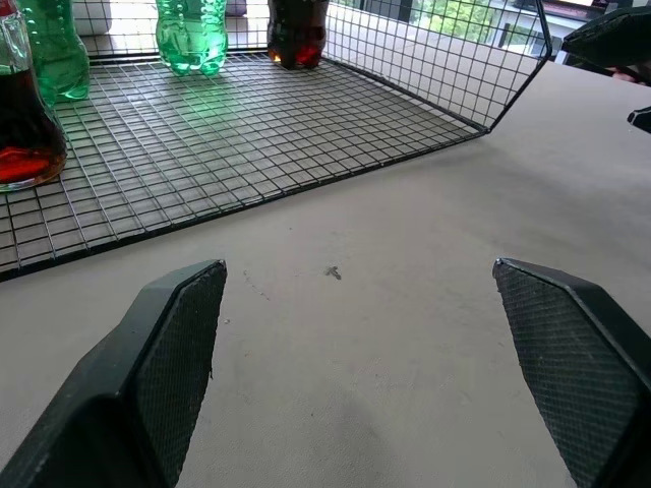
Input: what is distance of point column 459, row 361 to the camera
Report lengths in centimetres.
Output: 14.3 cm.
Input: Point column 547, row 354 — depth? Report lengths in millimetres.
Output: 79 mm.
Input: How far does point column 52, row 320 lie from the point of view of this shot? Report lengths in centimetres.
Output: 13.4 cm.
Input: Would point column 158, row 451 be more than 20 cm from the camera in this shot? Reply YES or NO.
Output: NO.
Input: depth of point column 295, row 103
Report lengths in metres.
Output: 0.329 m.
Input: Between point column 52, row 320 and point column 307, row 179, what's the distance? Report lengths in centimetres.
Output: 14.1 cm.
